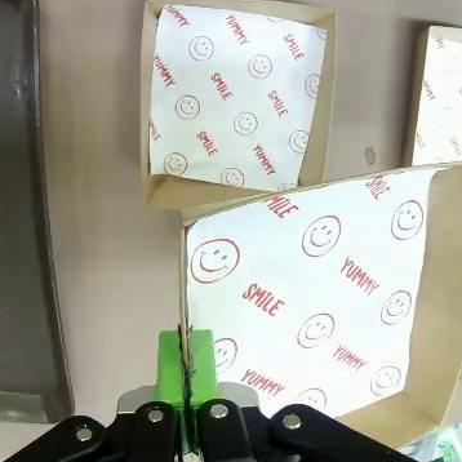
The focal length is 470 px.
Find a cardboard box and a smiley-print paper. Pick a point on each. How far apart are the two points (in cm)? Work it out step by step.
Cardboard box: at (167, 191), depth ~ 34.7 cm
Smiley-print paper: at (235, 84), depth ~ 33.4 cm
Gap in the image plane ~ 9.3 cm
Depth gap = 34.7 - 33.4 = 1.3 cm
Total distance = sqrt(gap in the image plane**2 + depth gap**2) = sqrt(9.3**2 + 1.3**2) = 9.4 cm
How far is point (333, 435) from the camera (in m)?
0.092
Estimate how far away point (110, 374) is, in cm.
41.7
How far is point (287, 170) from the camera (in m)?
0.359
